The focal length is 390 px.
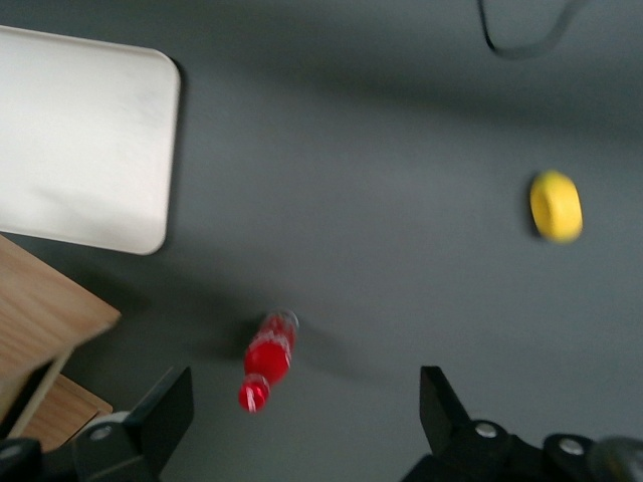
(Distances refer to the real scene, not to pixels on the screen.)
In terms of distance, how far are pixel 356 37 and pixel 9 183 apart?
510 millimetres

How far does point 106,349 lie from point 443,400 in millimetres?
596

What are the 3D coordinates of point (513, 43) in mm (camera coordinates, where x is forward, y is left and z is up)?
(486, -238, 251)

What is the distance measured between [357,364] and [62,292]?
14.94 inches

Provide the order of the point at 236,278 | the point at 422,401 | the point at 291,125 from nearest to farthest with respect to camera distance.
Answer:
the point at 422,401 < the point at 291,125 < the point at 236,278

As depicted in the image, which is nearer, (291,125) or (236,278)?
(291,125)

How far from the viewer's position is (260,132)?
0.512m

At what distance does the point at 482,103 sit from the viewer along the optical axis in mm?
499

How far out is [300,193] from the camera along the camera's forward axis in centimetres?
52.4

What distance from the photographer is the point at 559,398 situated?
564 millimetres

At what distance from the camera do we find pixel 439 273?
1.763 feet

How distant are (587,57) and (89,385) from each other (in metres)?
0.832

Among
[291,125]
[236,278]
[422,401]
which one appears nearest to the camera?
[422,401]

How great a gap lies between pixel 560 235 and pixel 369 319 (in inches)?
10.71

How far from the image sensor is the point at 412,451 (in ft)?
1.918

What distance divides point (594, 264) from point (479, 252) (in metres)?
0.160

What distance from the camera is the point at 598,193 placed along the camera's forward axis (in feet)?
1.685

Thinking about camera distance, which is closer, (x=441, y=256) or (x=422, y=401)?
(x=422, y=401)

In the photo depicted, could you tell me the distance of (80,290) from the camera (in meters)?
0.410

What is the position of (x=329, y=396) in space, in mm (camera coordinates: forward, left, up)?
(573, -4, -230)

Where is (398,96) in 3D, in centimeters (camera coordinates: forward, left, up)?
(50.0, -9.4, 18.8)

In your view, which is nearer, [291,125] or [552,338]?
[291,125]

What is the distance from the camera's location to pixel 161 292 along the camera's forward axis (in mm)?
554
